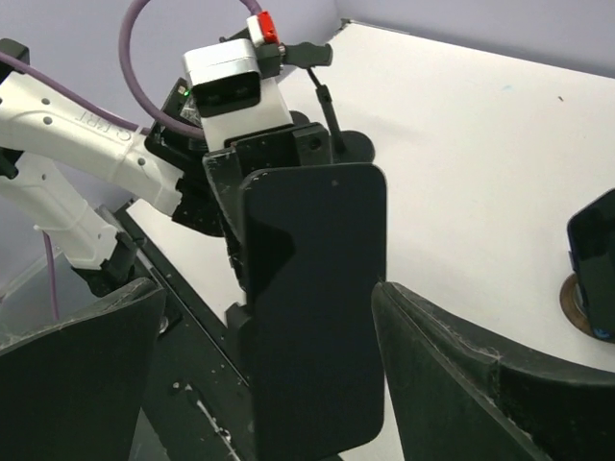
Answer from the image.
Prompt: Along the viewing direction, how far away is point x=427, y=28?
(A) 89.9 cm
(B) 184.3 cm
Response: A

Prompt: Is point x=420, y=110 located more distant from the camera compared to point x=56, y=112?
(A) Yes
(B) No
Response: A

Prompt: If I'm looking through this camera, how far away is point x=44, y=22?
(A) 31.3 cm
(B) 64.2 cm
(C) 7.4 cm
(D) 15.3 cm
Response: B

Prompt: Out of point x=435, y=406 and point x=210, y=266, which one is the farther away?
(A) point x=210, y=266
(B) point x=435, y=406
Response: A

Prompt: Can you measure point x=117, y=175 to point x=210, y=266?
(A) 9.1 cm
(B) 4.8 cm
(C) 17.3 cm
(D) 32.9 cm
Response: D

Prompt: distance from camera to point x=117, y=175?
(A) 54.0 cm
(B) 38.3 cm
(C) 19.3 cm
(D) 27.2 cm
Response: B

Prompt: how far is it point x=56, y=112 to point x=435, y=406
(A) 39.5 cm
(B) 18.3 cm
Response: A

